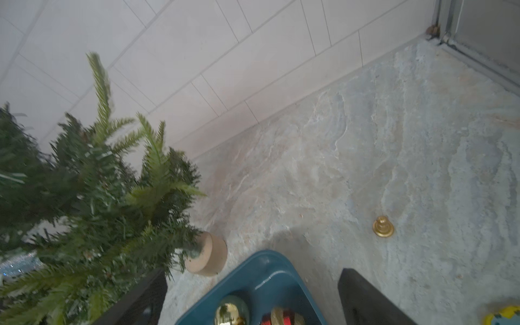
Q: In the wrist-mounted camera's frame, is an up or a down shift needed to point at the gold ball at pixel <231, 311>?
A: down
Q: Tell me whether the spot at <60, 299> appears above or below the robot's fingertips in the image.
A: below
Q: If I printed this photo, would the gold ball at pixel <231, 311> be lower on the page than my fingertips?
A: yes
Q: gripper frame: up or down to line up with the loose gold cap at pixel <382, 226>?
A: down
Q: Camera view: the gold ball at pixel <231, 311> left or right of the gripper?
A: left
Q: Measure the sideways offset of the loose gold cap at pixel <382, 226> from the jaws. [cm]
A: 18.0 centimetres right
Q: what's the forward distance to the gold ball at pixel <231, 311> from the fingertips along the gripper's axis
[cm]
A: roughly 9.8 centimetres
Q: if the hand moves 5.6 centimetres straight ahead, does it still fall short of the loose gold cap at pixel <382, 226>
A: yes
